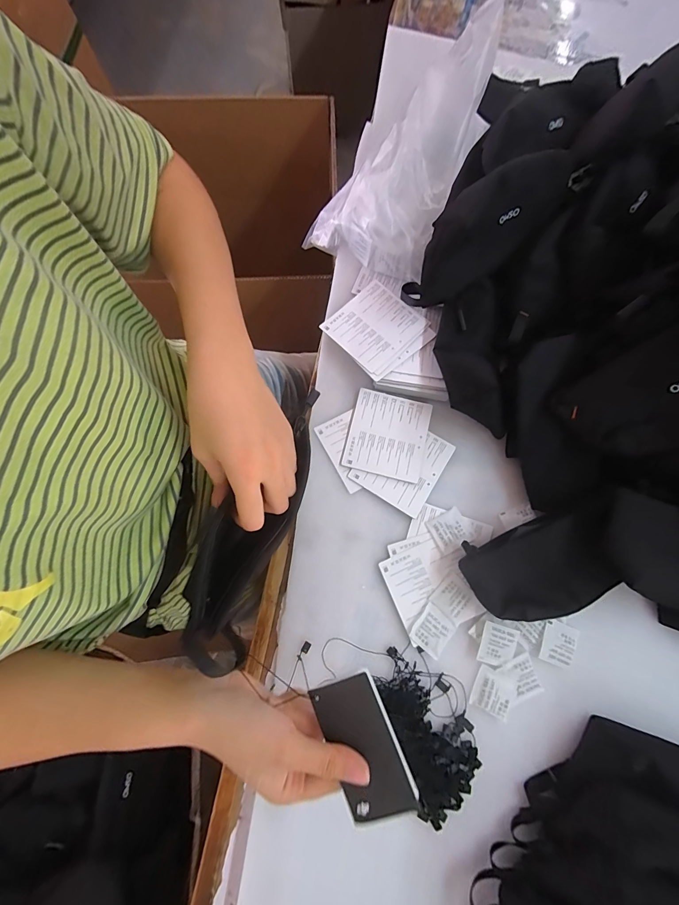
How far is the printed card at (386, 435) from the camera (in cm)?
40.4
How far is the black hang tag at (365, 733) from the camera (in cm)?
24.2
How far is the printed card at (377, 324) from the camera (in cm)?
41.8
